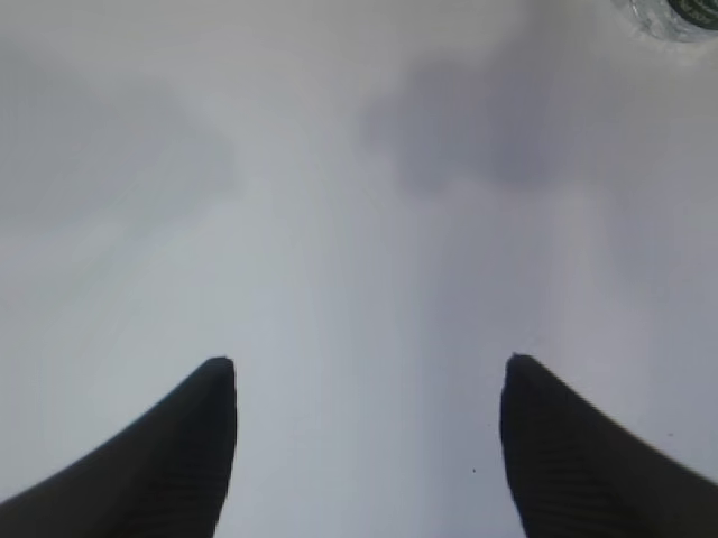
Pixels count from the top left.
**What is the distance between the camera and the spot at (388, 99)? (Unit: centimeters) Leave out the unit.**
27.0

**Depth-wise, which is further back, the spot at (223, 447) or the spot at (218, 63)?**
spot at (218, 63)

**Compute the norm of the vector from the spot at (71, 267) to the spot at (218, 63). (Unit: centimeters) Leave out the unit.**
11.9

